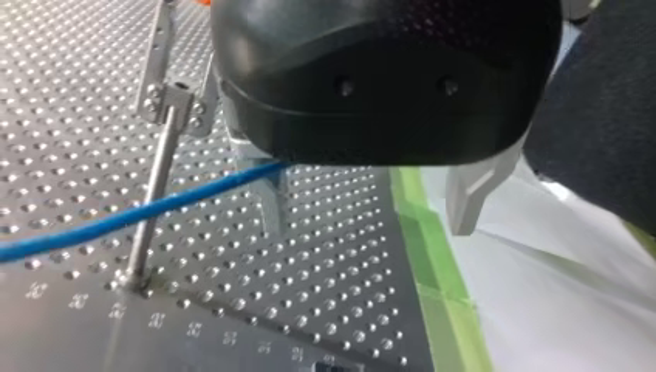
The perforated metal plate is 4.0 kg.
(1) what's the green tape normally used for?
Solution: It's normally used for masking off edges or holding sheets down on a surface.
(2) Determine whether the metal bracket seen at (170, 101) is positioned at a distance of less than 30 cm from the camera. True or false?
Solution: true
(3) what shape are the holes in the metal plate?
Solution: Round
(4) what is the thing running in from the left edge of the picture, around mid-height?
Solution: It's a blue cable.
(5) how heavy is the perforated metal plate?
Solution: The perforated metal plate weighs 4.0 kg.
